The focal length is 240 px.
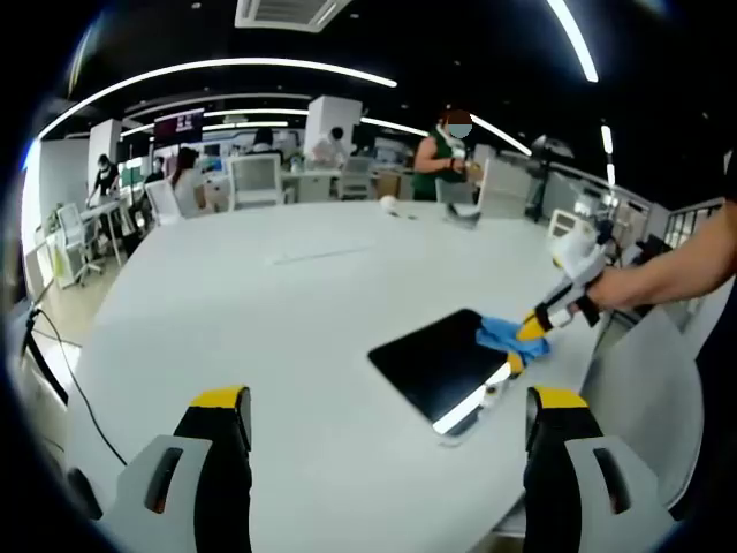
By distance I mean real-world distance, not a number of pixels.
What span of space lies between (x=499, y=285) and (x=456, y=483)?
1.571 ft

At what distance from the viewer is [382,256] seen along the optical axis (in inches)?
24.35

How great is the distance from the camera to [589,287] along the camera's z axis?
25.1 centimetres

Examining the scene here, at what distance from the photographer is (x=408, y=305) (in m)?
0.433

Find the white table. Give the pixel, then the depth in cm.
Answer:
[288, 300], 40.2 cm

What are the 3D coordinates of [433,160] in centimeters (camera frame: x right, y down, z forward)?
(37.5, -86.9, 157.9)

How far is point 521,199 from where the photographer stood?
1.478 metres

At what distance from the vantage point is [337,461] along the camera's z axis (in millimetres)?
183

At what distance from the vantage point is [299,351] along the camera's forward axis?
11.93 inches

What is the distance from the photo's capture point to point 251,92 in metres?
3.536

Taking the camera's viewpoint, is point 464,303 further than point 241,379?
Yes

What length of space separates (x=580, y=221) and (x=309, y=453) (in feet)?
1.363

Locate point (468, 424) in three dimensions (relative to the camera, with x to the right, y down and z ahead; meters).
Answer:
(0.096, 0.157, 0.226)

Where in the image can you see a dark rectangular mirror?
(438,363)

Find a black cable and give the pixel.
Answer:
[91,414]

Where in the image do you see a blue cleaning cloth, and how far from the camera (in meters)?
[498,335], 0.357 meters

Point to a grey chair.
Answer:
(651, 392)

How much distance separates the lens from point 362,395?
25.7 centimetres

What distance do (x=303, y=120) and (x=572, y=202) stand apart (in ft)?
23.643

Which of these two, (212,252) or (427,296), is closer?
(427,296)

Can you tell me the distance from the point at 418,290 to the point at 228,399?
16.77 inches

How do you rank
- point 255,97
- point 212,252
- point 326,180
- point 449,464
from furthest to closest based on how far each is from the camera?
point 255,97 → point 326,180 → point 212,252 → point 449,464
